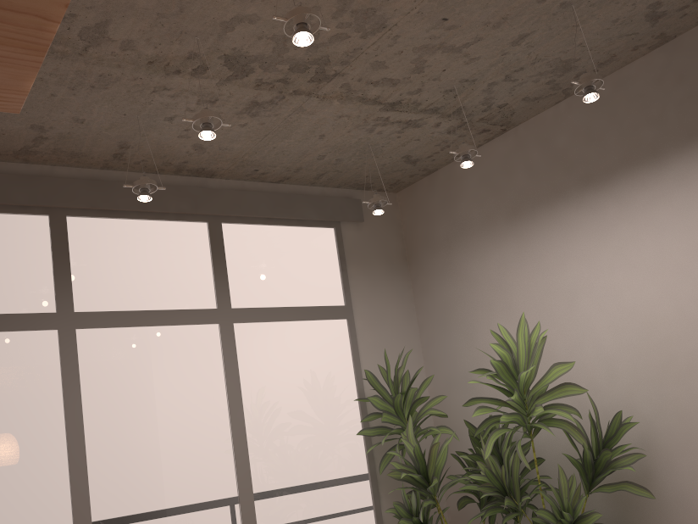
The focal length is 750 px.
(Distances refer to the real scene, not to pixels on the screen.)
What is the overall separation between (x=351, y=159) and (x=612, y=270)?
1.85m

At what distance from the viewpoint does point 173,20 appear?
3234 millimetres

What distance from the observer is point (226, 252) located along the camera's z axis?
5.01m

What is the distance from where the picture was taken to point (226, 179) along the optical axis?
5.16 metres

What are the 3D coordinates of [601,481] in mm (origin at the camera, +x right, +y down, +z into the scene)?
(1375, 1196, 4058)

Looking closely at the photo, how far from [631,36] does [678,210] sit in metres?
0.94

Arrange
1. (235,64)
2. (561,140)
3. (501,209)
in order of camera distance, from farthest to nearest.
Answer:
(501,209), (561,140), (235,64)

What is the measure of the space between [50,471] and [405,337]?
2730mm

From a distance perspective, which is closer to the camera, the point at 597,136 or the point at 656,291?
the point at 656,291

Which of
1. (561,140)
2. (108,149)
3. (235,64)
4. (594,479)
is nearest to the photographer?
(235,64)

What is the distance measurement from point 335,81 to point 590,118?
1589 millimetres

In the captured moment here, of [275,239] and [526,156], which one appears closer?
[526,156]

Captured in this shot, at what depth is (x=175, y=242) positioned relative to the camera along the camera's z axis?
482 centimetres

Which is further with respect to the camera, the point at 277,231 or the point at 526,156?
the point at 277,231

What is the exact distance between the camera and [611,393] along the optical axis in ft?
14.3

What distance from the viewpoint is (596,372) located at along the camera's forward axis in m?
4.45

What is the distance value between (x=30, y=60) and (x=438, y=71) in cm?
256

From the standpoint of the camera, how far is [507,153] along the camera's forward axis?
16.6ft

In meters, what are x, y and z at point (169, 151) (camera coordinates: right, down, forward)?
(-1.09, -0.67, 4.56)

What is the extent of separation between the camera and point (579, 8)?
3.66 meters

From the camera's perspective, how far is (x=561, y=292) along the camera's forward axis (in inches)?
184

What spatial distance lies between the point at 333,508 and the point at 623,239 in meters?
2.52

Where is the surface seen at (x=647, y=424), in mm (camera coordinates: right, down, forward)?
(1658, 903, 4162)
